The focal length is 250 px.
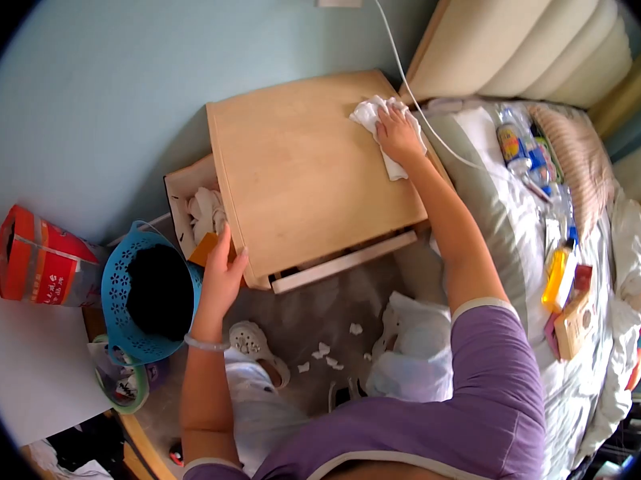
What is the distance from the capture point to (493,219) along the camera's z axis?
1.272 feet

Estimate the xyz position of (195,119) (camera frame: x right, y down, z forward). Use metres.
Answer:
(-0.291, -0.276, 0.466)

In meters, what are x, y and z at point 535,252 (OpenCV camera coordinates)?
(0.451, 0.027, 0.371)

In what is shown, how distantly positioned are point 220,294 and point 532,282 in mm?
575

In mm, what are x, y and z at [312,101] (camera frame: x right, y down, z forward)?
(-18, -283, 447)

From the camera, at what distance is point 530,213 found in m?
0.39

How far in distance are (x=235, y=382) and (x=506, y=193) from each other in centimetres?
64.0

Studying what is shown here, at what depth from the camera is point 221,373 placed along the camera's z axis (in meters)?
0.29

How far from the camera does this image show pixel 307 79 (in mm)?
459

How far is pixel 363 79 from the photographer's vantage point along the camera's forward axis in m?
0.48

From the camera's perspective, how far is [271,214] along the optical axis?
1.283 ft

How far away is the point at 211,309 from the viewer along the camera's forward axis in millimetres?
294

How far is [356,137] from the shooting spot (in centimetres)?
43.5

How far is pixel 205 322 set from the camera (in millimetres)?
288

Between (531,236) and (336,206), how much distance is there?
0.42 metres

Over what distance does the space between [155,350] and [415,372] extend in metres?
0.68

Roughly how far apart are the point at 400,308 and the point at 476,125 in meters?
0.45

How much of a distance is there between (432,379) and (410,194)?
336 millimetres
